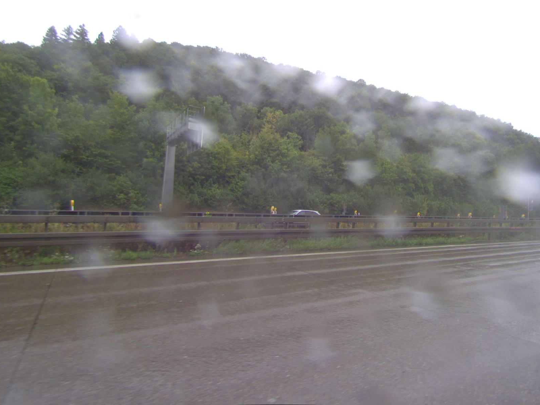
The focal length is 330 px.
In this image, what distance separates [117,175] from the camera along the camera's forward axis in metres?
35.0

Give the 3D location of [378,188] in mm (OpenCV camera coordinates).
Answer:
(15654, -1959, 47454)

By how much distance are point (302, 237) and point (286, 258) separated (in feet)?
3.48

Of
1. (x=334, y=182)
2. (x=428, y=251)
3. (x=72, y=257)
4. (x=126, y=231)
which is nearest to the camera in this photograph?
(x=72, y=257)

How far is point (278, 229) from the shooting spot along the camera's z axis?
47.2 feet

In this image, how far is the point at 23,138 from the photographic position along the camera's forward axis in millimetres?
31067

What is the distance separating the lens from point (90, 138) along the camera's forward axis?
36.6 metres

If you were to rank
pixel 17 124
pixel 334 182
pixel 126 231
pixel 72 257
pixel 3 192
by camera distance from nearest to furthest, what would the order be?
pixel 72 257
pixel 126 231
pixel 3 192
pixel 17 124
pixel 334 182

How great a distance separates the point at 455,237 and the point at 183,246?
14.0 metres

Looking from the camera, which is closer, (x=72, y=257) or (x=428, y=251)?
(x=72, y=257)

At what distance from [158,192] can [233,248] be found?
25.5 meters

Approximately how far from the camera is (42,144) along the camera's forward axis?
31754mm

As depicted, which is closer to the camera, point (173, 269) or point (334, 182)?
point (173, 269)

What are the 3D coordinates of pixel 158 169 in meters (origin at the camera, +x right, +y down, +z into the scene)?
(-11.78, -3.33, 35.67)

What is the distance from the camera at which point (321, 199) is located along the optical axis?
43802 millimetres

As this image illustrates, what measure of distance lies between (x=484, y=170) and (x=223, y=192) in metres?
58.0

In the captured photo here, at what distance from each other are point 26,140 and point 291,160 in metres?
27.5

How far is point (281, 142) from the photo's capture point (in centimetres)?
4281

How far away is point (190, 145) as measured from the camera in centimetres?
2874

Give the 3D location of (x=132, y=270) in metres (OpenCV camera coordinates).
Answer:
(-3.65, 1.74, 8.93)

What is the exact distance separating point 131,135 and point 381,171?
3677 centimetres

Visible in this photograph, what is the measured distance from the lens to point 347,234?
13.1 m

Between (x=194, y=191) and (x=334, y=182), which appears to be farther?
(x=334, y=182)
